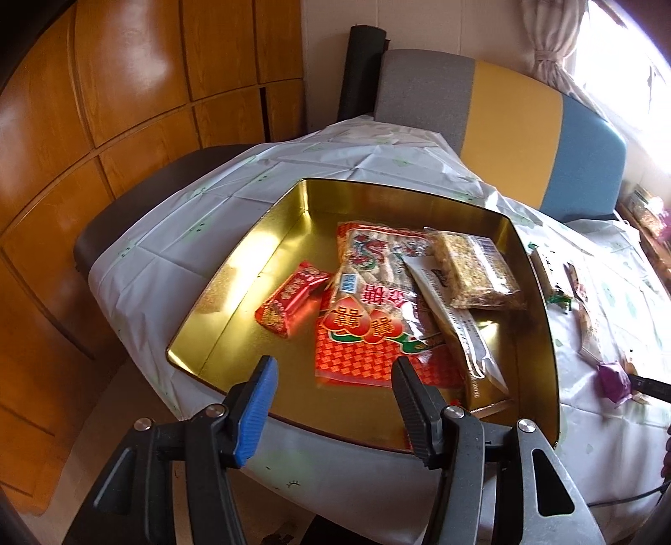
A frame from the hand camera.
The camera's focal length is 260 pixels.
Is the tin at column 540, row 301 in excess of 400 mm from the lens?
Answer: Nope.
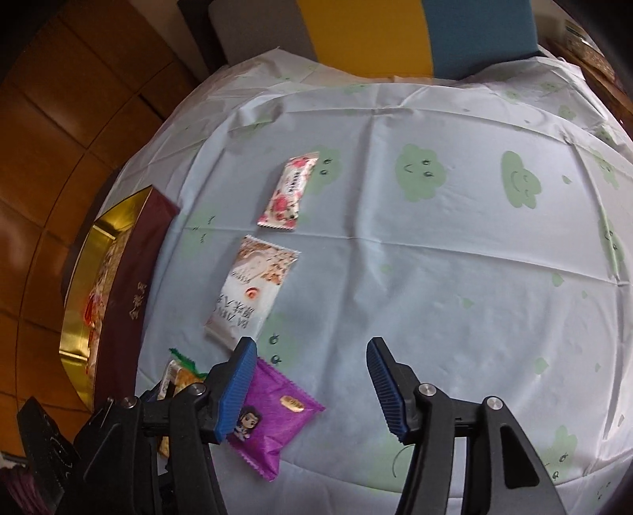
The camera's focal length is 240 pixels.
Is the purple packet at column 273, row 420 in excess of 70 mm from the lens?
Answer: Yep.
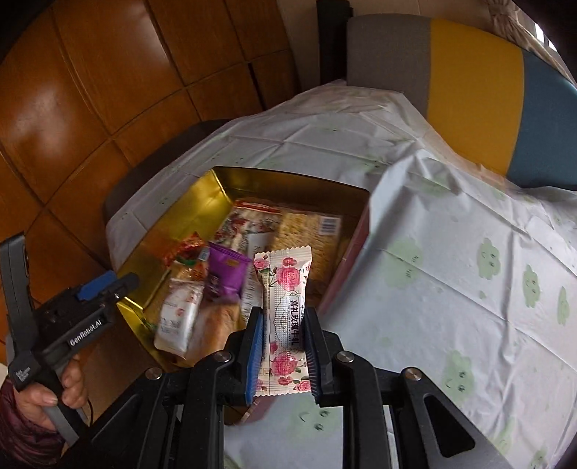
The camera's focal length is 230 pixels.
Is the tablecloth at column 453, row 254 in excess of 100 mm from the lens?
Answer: Yep.
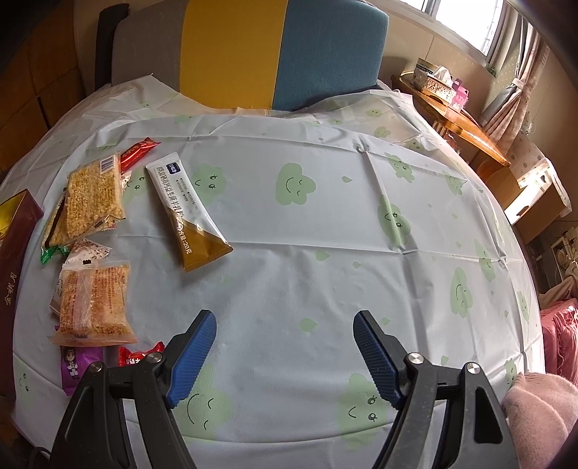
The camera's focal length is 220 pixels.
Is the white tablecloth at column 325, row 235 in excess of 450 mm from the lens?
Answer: Nope.
